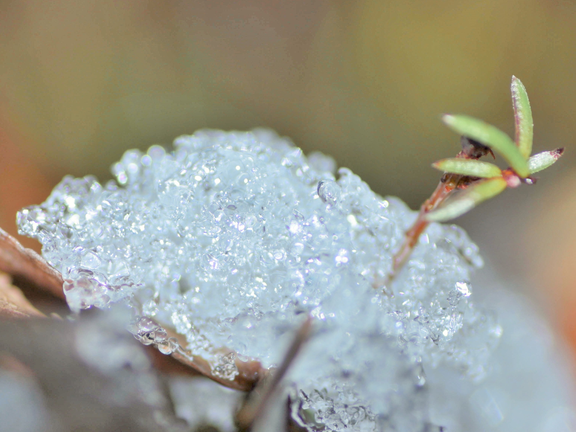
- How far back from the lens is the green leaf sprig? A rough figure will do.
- 6 cm.
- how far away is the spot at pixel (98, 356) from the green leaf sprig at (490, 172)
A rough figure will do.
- 4 cm.
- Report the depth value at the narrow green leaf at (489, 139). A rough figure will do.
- 6 cm.
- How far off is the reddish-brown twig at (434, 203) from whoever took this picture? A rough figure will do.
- 7 cm.
